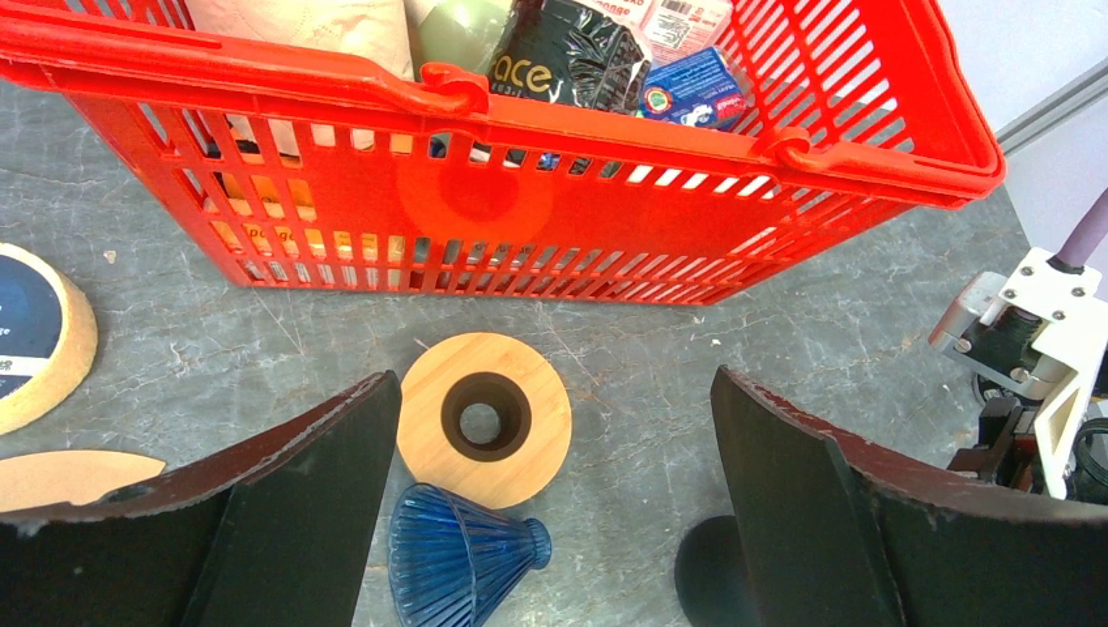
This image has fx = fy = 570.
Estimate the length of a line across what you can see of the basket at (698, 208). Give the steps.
Physical size ~ 42.4 cm
Edges: (116, 152), (1000, 152)
Size in pixels = 1000 - 116 = 884 px
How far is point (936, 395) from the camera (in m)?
0.56
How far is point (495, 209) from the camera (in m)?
0.30
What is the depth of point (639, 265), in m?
0.39
